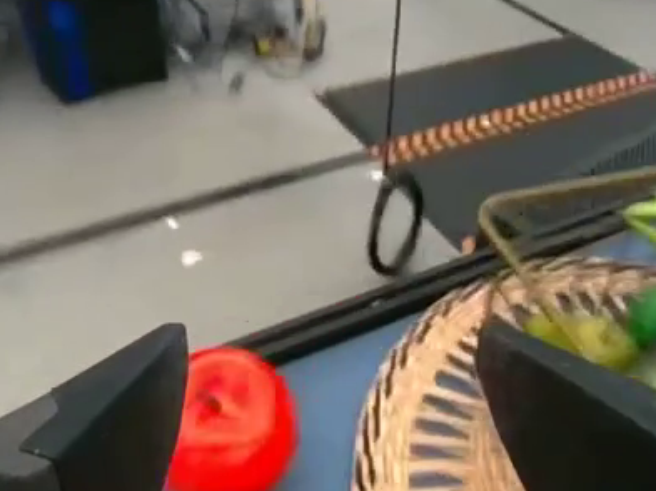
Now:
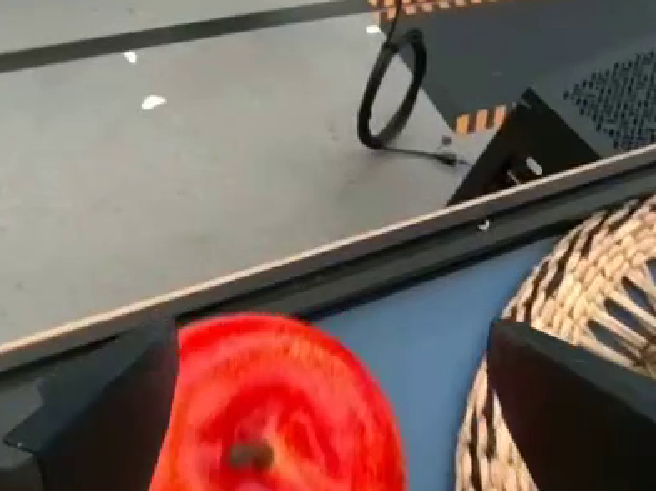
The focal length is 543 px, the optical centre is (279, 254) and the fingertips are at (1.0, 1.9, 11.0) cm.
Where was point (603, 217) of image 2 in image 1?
[460, 290]
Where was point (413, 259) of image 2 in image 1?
[330, 326]
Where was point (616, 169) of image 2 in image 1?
[473, 257]
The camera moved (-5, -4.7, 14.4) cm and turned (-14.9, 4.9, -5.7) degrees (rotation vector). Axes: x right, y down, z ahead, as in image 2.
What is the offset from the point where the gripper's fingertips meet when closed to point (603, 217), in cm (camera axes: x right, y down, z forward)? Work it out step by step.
Match in image 1: (460, 290)
Lens distortion: small
With the camera's turn undone = (460, 290) rotated by (14.9, -4.9, 5.7) degrees = (414, 164)
Shift in x = 414 - 603 = -189 px
Pixels from centre = 414 - 279 = 135 px
Depth = (focal length * move right - pixels from centre * move ahead) / shift = (543 * (-5) - 135 * 14.4) / (-189) = (-2715 - 1944) / (-189) = -4659 / (-189) = 24.7 cm
Right of the camera ≈ 14.9 cm
Down from the camera ≈ -1.7 cm
From the fingertips = (right, down, depth) - fingertips = (14.9, -1.7, 24.7) - (1.0, 1.9, 11.0) = (13.9, -3.6, 13.7) cm
Is that point where the fingertips would close? no
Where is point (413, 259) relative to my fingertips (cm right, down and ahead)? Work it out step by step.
Match in image 1: (330, 326)
Lens distortion: small
With the camera's turn undone = (330, 326) rotated by (14.9, -4.9, 5.7) degrees = (283, 187)
Shift in x = 283 - 413 = -130 px
Pixels from centre = 283 - 279 = 4 px
Depth = (focal length * move right - pixels from centre * move ahead) / shift = (543 * (-5) - 4 * 14.4) / (-130) = (-2715 - 57.6) / (-130) = -2772.6 / (-130) = 21.3 cm
Right of the camera = (x - centre x) * depth / focal length = (413 - 279) * 21.3 / 543 = 5.3 cm
Down from the camera = (y - centre y) * depth / focal length = (259 - 254) * 21.3 / 543 = 0.2 cm
From the fingertips = (right, down, depth) - fingertips = (5.3, 0.2, 21.3) - (1.0, 1.9, 11.0) = (4.3, -1.7, 10.3) cm
Is that point where the fingertips would close? no
